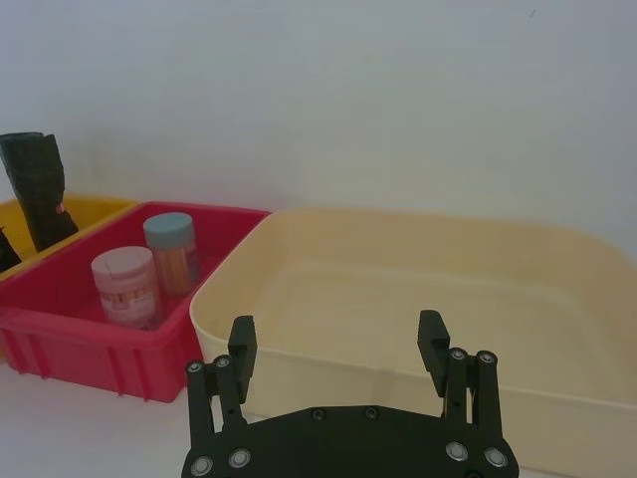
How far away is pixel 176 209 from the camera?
496 millimetres

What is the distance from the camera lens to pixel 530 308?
0.406m

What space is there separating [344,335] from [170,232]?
20.0cm

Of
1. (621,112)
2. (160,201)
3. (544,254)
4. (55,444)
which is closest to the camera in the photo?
(55,444)

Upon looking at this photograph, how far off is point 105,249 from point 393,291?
0.324 meters

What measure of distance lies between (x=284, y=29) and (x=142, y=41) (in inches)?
7.13

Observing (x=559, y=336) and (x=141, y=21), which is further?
(x=141, y=21)

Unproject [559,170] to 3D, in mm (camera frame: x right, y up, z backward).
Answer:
(247, 70, -400)

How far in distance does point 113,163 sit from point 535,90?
534 millimetres

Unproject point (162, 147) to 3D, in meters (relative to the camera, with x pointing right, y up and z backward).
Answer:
(-0.211, 0.122, -0.521)

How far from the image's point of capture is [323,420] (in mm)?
110

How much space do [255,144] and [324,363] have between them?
33.4cm

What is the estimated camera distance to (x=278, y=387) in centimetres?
24.4

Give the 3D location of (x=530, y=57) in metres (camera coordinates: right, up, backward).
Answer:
(0.197, 0.170, -0.362)

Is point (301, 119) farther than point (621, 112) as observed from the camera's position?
Yes

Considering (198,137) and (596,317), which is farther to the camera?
(198,137)

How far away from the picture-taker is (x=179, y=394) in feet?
1.039

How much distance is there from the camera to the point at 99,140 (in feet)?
1.776

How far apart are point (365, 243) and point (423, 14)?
24.2 centimetres

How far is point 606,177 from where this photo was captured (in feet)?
1.278

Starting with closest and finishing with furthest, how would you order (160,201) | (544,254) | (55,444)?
1. (55,444)
2. (544,254)
3. (160,201)

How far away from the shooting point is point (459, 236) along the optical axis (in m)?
0.440

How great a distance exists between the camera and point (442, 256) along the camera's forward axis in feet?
1.481
